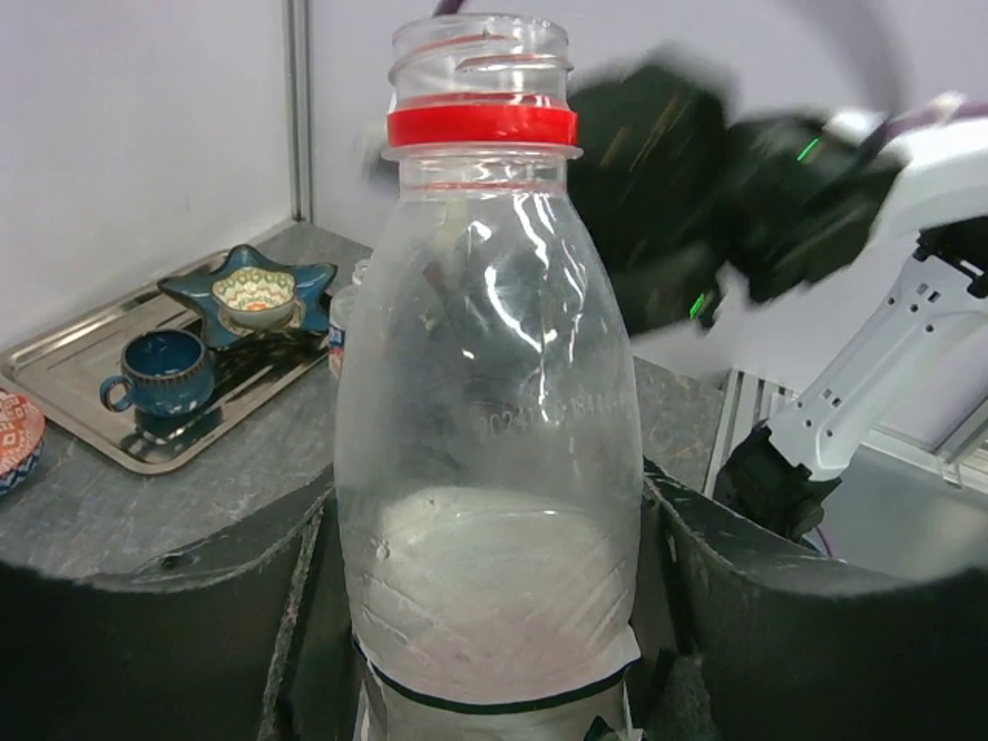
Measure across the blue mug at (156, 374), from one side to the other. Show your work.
True size ~ 9.0 cm
Edges: (156, 331), (156, 416)
Size in pixels = 416 - 331 = 85 px
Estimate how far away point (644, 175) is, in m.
0.223
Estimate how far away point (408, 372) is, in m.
0.090
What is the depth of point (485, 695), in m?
0.091
